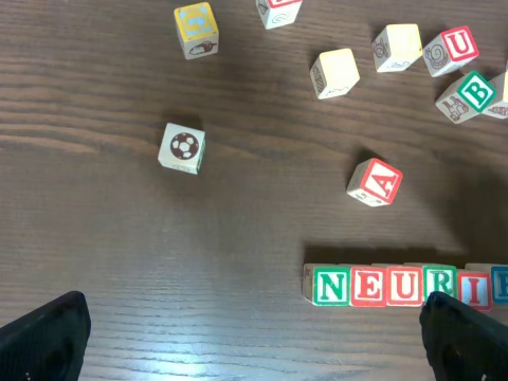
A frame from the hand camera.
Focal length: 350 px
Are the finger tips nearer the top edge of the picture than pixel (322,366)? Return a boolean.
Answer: True.
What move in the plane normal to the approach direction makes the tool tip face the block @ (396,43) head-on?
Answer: Right: 12.6 cm; up: 5.6 cm.
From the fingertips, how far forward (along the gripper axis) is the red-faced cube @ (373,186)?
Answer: 18.0 cm.
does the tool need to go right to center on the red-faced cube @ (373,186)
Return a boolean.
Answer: True
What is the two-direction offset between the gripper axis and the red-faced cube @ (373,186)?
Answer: Right: 9.8 cm; down: 4.7 cm.
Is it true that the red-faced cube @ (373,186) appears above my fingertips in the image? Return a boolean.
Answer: True.
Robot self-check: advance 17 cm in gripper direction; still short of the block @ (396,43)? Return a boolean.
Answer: True
